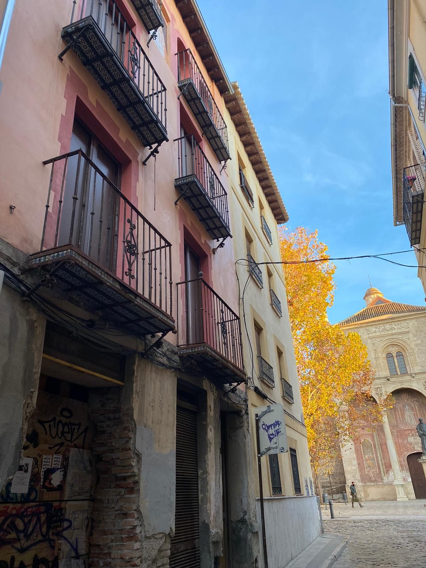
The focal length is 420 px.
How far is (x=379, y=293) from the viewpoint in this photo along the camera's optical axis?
5600 centimetres

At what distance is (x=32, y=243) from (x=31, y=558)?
3.10 metres

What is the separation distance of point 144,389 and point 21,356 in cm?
210

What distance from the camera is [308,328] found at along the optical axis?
2238 centimetres

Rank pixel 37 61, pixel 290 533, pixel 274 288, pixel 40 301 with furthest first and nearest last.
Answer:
pixel 274 288 → pixel 290 533 → pixel 37 61 → pixel 40 301

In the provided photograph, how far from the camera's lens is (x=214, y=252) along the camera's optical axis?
9.45m

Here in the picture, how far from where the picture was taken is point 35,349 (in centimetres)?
371

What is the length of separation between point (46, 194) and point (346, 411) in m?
26.4

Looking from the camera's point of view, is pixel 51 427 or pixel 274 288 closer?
pixel 51 427

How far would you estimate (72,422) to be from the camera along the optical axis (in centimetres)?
500

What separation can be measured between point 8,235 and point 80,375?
1817 millimetres

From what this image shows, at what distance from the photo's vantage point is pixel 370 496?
1474 inches

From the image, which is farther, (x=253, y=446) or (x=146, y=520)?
(x=253, y=446)

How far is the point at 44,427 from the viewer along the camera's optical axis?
4621 millimetres

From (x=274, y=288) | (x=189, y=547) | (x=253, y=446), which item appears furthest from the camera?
(x=274, y=288)

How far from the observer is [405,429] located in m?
38.8

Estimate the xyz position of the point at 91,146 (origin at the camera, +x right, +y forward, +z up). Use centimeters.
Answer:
(-169, 580, 191)

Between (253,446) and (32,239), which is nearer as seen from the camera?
(32,239)

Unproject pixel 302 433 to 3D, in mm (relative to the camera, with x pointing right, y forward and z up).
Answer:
(3185, 14836, -5326)

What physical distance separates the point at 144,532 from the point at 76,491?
91 centimetres

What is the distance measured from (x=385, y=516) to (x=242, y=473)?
62.1 ft

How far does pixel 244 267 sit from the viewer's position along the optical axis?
1161 centimetres

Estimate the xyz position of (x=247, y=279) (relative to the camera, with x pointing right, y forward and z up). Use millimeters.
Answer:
(962, 11672, 135)
